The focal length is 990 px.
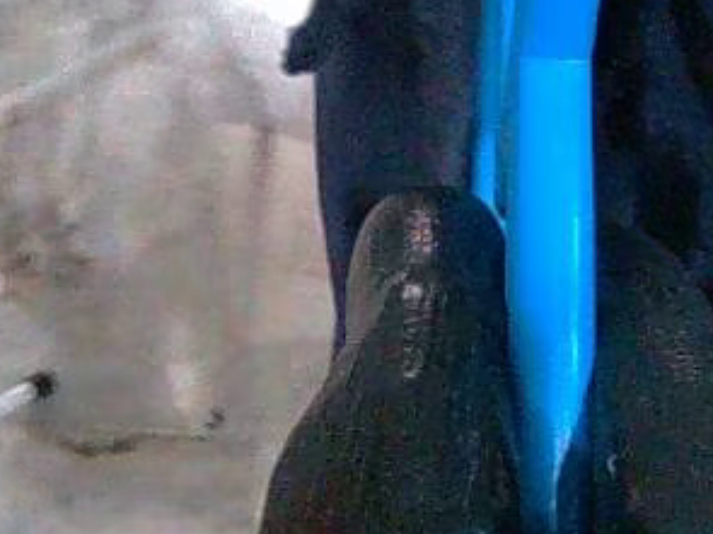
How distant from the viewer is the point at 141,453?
99.7 cm

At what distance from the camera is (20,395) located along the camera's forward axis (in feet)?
3.346

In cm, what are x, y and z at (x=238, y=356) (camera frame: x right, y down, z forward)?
(-12.1, 9.2, 105.9)

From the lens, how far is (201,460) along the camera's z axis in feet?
3.230

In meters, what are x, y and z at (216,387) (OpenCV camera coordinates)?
(-0.140, 0.121, 1.037)

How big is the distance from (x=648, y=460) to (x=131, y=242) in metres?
1.162

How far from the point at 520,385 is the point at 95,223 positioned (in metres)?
1.195

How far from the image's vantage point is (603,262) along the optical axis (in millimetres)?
77

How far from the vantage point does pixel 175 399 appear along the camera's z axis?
103.2cm

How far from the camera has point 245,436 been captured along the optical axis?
3.260ft

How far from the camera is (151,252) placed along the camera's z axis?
3.857 feet

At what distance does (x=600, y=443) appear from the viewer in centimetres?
6.5

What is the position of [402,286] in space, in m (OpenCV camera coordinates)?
(0.004, 0.001, 0.075)

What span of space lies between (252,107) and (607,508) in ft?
4.283

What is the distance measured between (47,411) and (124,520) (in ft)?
0.521

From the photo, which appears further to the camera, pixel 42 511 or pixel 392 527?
pixel 42 511

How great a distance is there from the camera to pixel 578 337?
0.069m

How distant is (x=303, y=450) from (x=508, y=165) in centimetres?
2.9

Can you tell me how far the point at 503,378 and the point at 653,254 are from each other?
0.019 meters
